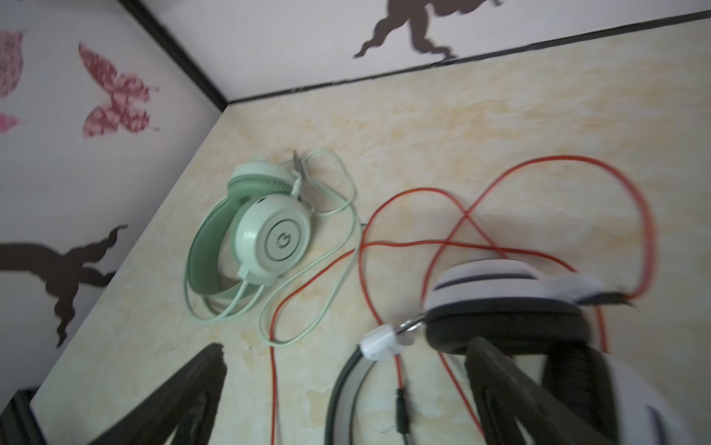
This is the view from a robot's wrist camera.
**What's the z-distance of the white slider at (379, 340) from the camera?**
~0.209 m

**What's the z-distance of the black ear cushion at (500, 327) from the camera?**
~0.147 m

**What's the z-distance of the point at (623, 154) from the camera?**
~0.249 m

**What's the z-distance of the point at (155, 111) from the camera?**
~0.630 m

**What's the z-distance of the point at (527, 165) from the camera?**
~0.284 m

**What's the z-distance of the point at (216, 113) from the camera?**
~0.761 m

